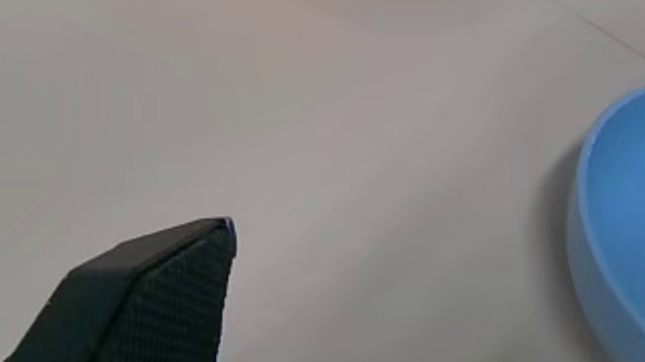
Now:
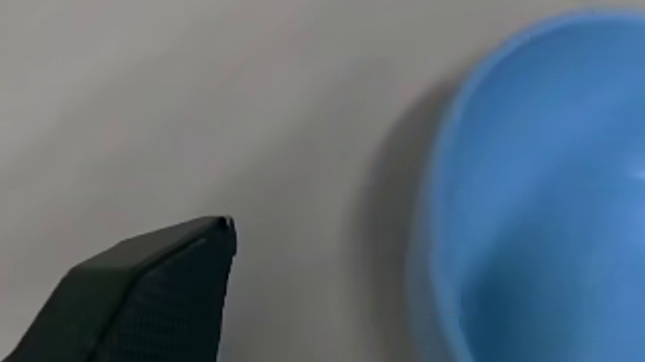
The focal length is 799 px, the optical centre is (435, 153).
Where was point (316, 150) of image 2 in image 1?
[499, 182]
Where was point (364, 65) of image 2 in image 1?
[527, 130]
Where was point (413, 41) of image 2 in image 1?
[559, 115]
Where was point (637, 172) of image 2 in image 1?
out of view
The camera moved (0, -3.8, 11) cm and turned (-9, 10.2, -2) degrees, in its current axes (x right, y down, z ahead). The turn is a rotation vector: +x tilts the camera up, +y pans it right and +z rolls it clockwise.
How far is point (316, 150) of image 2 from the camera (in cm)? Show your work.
Match in image 1: (499, 182)
Lens distortion: small
Without the rotation = (499, 182) rotated by (9, -10.2, 2) degrees = (357, 55)
Parallax in y = 55 - 150 = -95 px
Pixels from centre = 55 - 153 = -98 px
Depth = (focal length * move down - pixels from centre * move ahead) / parallax = (799 * (-3.8) - (-98) * 11) / (-95) = (-3036.2 - (-1078)) / (-95) = -1958.2 / (-95) = 20.6 cm
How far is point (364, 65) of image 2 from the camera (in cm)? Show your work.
Match in image 1: (527, 130)
Lens distortion: small
Without the rotation = (527, 130) rotated by (9, -10.2, 2) degrees = (387, 4)
Parallax in y = 4 - 65 = -61 px
Pixels from centre = 4 - 153 = -149 px
Depth = (focal length * move down - pixels from centre * move ahead) / parallax = (799 * (-3.8) - (-149) * 11) / (-61) = (-3036.2 - (-1639)) / (-61) = -1397.2 / (-61) = 22.9 cm
